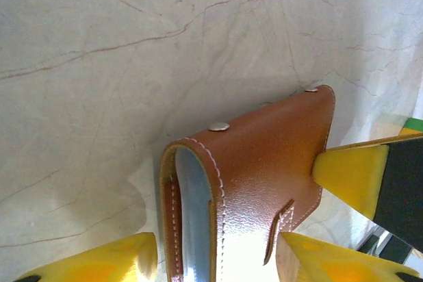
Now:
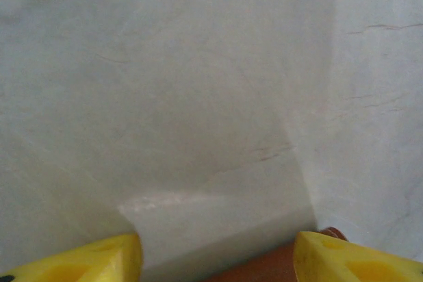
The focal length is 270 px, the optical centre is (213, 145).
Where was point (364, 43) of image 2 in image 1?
out of view
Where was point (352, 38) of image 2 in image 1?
out of view
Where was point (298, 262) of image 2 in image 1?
on the gripper
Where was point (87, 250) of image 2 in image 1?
on the gripper
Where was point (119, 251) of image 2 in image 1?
on the gripper
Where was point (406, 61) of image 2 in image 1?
out of view
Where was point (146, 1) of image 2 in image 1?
out of view
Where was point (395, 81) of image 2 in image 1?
out of view
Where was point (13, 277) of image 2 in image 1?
on the gripper
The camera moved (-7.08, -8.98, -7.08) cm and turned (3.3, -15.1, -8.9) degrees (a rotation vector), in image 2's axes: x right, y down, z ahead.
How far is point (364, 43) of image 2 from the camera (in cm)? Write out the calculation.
Match in image 1: out of view, so can't triangulate
Depth by eye ≈ 10.2 cm
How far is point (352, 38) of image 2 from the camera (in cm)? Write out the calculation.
Match in image 1: out of view, so can't triangulate
Depth by eye ≈ 9.8 cm
